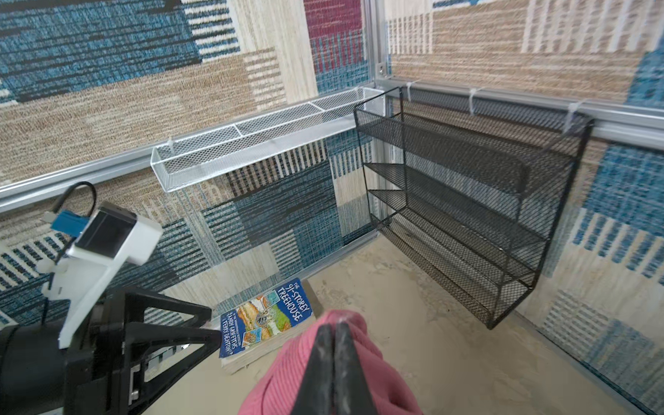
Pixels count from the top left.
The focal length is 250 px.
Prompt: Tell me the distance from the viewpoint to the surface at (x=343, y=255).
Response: 719 millimetres

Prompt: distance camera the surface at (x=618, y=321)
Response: 378 millimetres

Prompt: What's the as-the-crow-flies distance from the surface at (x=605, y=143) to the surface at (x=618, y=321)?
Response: 257 millimetres

